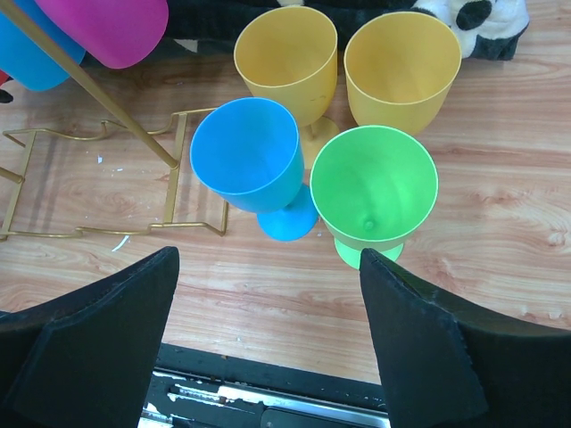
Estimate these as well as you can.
| straight-line distance the table located at column 500, row 267 to the point at column 392, row 361 | 30 cm |
| depth at the point at column 484, row 241 | 36 cm |
| viewer distance to the table located at column 500, row 267 | 35 cm |
| viewer distance to the point at column 562, row 324 | 32 cm |
| depth gap the point at column 30, row 204 vs the point at column 392, row 36 | 22 cm |
| the point at column 392, row 361 depth from viewpoint | 11 cm |
| the point at column 85, row 305 distance to camera | 8 cm |
